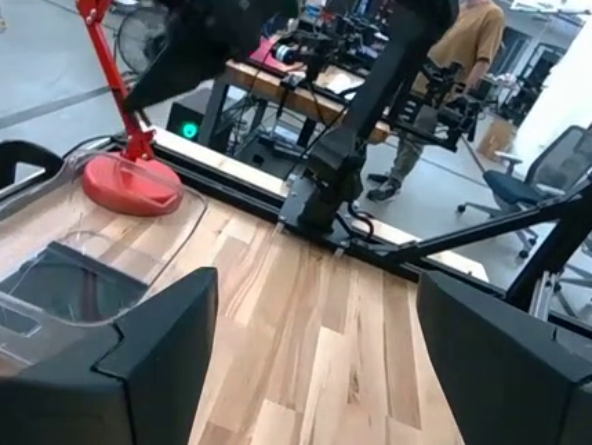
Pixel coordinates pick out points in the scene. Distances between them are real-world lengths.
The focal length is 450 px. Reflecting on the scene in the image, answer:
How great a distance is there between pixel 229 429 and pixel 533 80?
5023 mm

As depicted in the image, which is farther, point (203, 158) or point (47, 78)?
point (47, 78)

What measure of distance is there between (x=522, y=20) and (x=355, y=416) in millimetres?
5115

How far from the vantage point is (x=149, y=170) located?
0.69 m

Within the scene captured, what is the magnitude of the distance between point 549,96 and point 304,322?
4.85 metres

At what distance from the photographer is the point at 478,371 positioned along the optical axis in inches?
3.24

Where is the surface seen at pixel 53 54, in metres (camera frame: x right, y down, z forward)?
(-2.064, -1.424, 3.695)

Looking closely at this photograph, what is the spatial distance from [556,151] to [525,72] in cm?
144.5

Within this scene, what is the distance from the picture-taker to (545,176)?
3.51 m

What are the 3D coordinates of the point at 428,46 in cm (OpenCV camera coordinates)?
(19.0, -25.3, 63.9)

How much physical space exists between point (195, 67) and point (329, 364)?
1.171ft

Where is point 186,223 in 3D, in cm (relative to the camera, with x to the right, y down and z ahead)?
(-16.4, 0.1, 66.9)

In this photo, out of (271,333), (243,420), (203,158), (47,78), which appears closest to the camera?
(243,420)

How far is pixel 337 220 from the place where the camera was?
80.0 cm

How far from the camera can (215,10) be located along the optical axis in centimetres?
33.6

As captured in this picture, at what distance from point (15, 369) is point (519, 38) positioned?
524.0 cm

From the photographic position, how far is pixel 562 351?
0.07 m

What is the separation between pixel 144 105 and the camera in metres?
0.37

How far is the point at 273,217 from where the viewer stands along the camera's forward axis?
76.7 centimetres

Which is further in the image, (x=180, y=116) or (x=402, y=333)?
(x=180, y=116)

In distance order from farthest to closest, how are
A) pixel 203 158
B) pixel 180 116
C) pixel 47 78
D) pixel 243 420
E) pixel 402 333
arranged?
1. pixel 47 78
2. pixel 180 116
3. pixel 203 158
4. pixel 402 333
5. pixel 243 420

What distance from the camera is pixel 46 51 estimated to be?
367.0 cm

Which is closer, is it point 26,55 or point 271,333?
point 271,333
